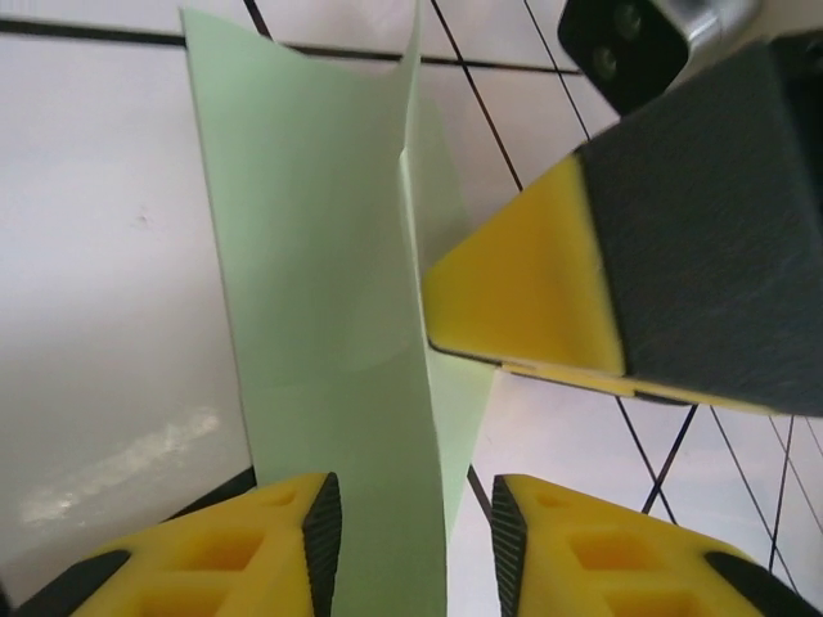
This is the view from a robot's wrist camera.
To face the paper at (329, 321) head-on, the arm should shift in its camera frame up.
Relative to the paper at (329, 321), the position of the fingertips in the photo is lower.
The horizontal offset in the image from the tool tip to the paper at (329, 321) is 2.1 cm to the left.
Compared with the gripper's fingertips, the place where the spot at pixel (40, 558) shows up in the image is lower.
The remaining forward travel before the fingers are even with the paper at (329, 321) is 4.4 cm.
